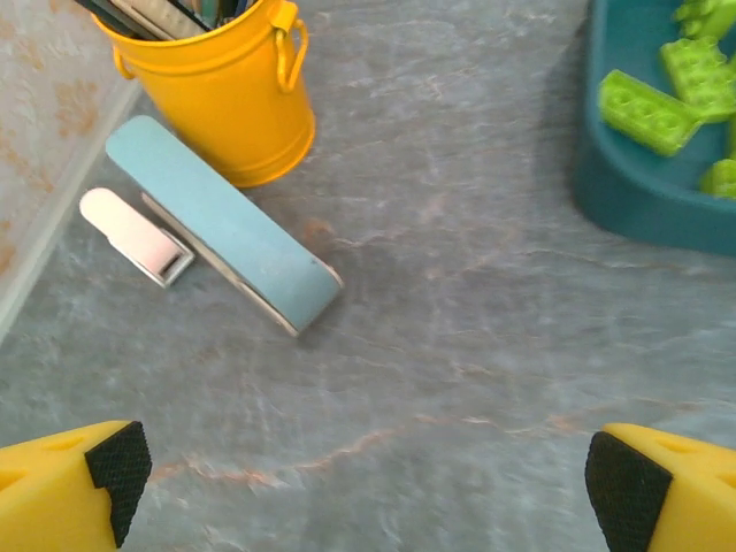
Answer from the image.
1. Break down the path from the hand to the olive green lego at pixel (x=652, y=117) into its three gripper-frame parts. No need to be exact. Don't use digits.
eighteen centimetres right, four centimetres up and twenty-four centimetres forward
